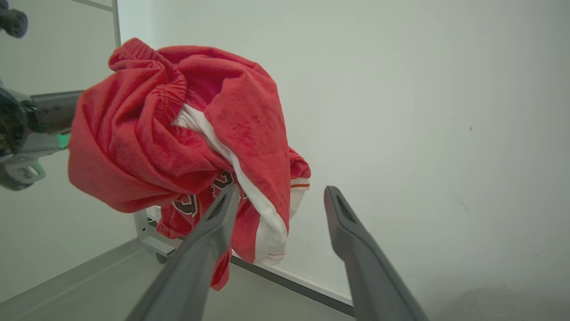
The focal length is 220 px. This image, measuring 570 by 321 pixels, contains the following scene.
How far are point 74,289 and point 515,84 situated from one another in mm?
1293

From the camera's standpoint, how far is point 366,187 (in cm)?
56.4

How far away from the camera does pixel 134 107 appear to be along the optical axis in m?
0.13

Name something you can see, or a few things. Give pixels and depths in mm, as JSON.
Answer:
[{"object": "clothing", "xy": [177, 128], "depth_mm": 140}]

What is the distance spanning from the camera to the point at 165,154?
0.13 meters

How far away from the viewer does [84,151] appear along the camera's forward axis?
0.12 m

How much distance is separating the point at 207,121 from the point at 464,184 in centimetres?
55.1

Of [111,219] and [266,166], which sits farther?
[111,219]

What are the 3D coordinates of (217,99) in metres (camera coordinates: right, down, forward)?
(-0.040, -0.049, 0.136)

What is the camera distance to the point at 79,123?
12.0cm

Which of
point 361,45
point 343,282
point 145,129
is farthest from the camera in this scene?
point 343,282

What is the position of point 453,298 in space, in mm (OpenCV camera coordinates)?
(440, 309, 529)

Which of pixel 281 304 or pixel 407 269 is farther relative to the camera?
pixel 281 304

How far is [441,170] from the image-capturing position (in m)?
0.47

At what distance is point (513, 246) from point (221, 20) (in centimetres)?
94.7

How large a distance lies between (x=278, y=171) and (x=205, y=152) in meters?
0.05

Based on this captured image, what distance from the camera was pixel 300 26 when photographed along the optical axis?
0.54 m

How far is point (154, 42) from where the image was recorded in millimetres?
789
